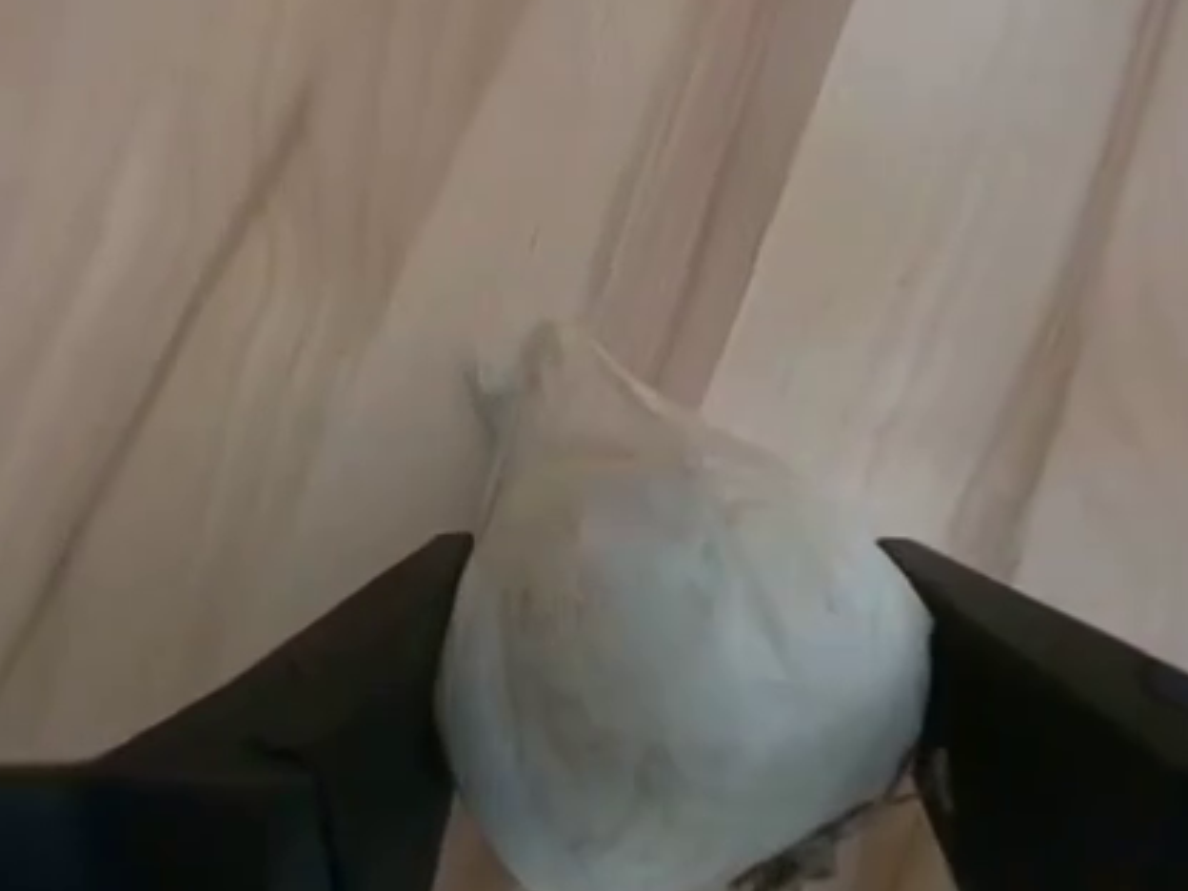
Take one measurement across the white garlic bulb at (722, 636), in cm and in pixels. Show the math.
Physical size ≈ 4.5 cm
Opposite edges: (455, 603), (928, 663)
Apparent size = √((928 − 455)² + (663 − 603)²) = 477 px
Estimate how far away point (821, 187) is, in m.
0.14
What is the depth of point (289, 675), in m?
0.07
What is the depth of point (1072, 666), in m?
0.07
